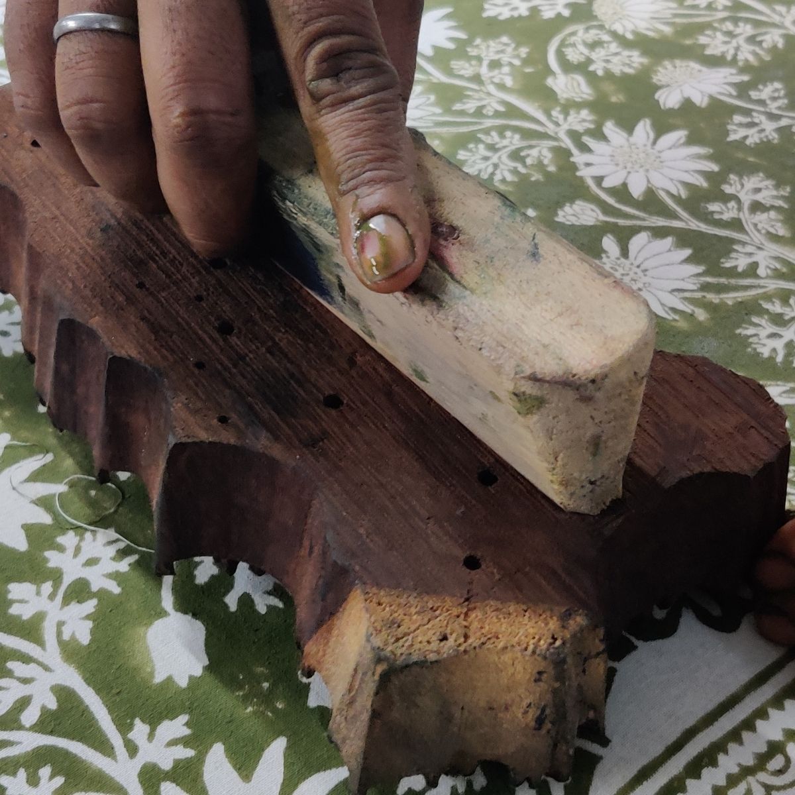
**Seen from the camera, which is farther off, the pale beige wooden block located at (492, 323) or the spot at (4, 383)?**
spot at (4, 383)

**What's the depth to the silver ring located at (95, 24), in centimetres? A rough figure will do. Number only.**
32

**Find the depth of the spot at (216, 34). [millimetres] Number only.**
303

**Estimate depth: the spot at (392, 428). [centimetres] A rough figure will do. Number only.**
32

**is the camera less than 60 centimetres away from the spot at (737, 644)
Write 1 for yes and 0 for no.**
1

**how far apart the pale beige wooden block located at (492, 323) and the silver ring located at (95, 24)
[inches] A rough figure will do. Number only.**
5

